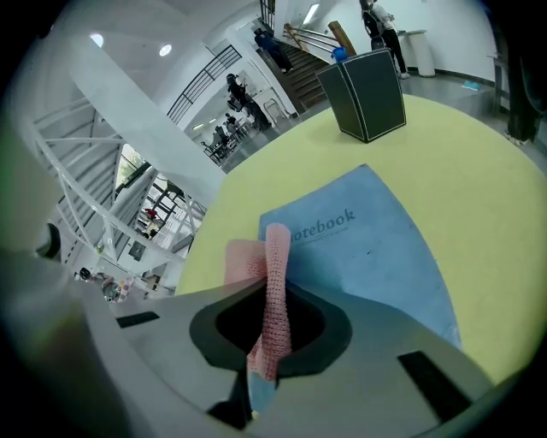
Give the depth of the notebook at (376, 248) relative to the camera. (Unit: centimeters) 7.8 cm from the camera.
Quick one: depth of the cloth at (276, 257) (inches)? Estimated at 4.0 in.
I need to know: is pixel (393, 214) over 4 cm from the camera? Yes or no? yes
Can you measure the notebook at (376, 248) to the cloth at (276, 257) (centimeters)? 7.6 cm
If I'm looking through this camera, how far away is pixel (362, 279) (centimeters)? About 7.4 cm.
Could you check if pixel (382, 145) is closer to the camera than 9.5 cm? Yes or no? no
